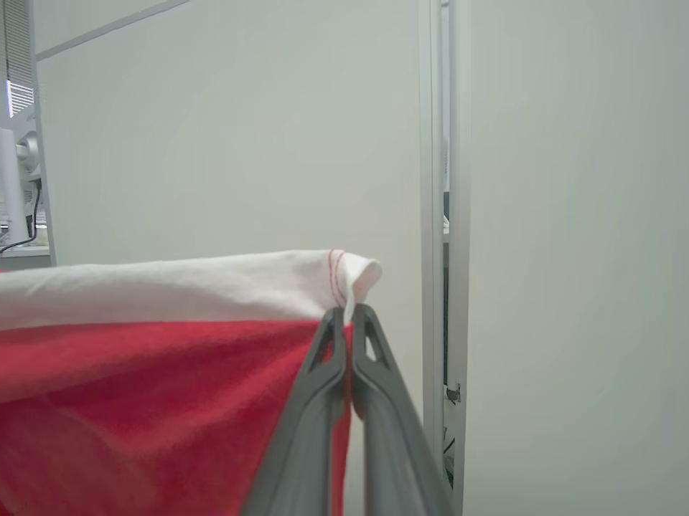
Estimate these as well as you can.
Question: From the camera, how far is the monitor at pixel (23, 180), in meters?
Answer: About 1.067 meters.

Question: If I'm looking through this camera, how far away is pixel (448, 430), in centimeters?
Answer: About 58.9 centimeters.

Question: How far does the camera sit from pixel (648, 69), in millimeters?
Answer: About 459 millimeters.

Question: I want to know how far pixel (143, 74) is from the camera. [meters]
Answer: About 0.793 meters.

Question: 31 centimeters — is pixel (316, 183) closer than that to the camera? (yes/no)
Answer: No.

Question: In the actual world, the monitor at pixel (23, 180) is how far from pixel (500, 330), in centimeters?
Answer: About 137.2 centimeters.

